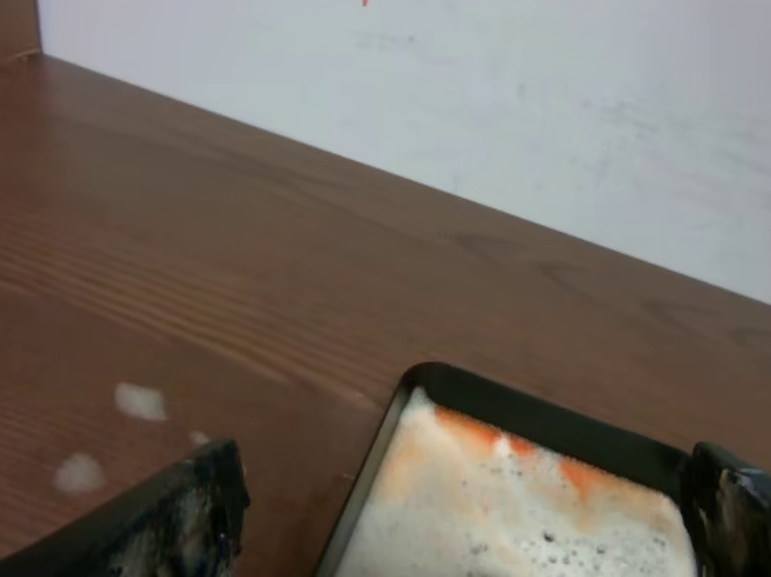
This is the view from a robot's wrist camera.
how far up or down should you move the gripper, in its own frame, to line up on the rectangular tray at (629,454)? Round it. Down by 16 cm.
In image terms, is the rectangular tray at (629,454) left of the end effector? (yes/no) No.
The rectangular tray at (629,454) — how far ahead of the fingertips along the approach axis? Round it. 16 cm.
